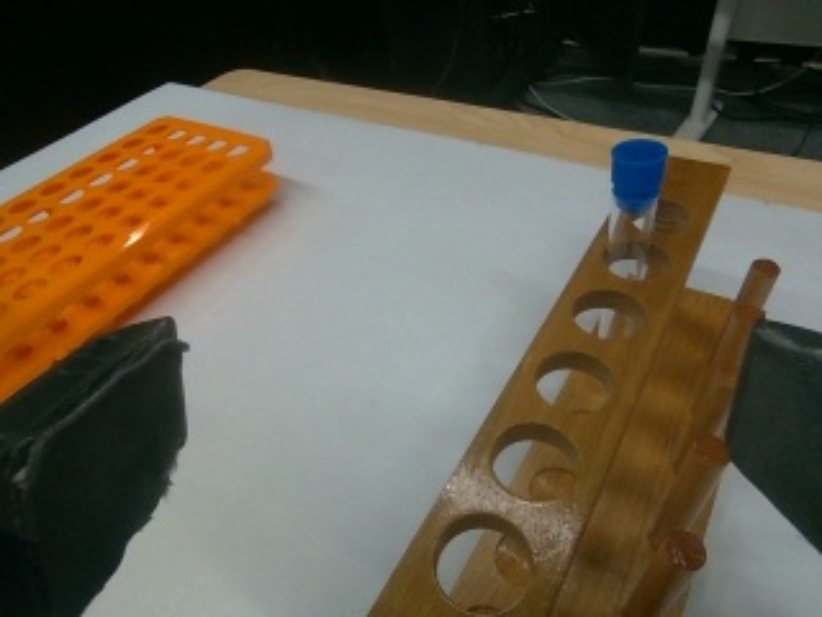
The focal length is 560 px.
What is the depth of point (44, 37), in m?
0.993
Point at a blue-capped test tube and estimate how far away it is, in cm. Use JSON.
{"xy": [638, 155], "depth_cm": 17.0}
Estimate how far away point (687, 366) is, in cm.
24.2
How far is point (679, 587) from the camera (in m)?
0.141
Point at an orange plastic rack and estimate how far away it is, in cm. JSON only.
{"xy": [37, 276], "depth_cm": 30.4}
